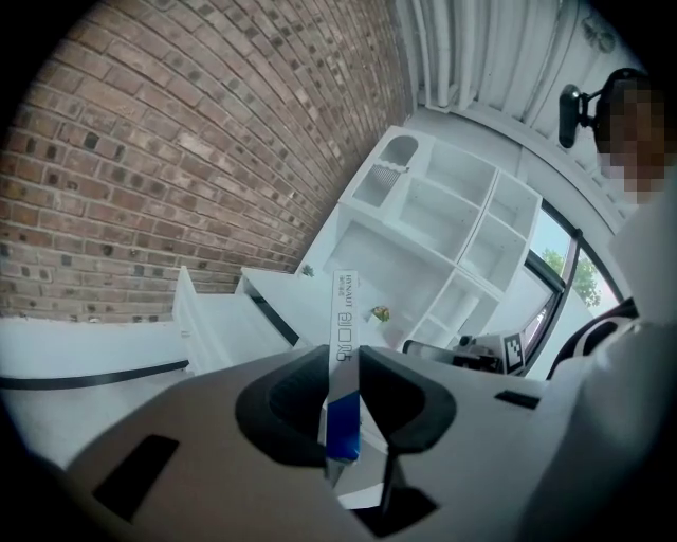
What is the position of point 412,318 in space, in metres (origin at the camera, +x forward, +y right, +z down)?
(0.946, 0.454, 0.307)

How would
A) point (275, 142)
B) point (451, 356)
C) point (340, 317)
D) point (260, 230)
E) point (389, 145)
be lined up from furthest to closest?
point (389, 145) → point (260, 230) → point (275, 142) → point (451, 356) → point (340, 317)

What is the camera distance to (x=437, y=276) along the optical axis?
0.908 meters

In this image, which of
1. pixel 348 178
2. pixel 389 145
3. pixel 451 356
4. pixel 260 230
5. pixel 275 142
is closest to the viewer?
pixel 451 356

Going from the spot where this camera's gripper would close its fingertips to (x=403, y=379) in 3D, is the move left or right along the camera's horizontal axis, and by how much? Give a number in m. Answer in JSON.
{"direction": "right", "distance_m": 0.020}

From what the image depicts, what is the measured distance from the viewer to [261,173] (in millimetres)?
559

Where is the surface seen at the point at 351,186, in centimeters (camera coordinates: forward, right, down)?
(84.6, 6.2, -47.2)

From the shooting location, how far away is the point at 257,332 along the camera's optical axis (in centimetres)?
54.8

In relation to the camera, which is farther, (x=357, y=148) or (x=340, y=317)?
(x=357, y=148)

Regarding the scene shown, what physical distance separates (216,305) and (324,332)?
44.0 centimetres

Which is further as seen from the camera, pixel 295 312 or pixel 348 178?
pixel 348 178

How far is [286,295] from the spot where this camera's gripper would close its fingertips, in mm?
580

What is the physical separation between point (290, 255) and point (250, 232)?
0.355 m

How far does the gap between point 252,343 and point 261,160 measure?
696 millimetres

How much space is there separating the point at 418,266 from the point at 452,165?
689mm

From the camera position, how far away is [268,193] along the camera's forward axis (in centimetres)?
64.0

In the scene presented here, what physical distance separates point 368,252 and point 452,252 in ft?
1.725

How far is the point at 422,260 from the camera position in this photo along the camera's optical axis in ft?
3.117

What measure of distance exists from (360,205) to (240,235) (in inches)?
24.04

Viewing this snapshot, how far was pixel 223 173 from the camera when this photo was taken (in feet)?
1.450

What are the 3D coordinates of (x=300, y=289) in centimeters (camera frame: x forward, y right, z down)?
(80.0, -20.4, 10.1)

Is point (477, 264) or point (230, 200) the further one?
point (477, 264)

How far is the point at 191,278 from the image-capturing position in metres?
0.542

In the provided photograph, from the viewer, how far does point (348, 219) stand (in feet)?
3.455

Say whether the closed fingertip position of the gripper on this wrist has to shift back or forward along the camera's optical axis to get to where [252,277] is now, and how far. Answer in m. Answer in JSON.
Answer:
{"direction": "forward", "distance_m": 0.484}

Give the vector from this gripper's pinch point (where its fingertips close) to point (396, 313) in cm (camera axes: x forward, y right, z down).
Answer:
(87.5, 35.1, 23.2)

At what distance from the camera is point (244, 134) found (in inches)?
16.23
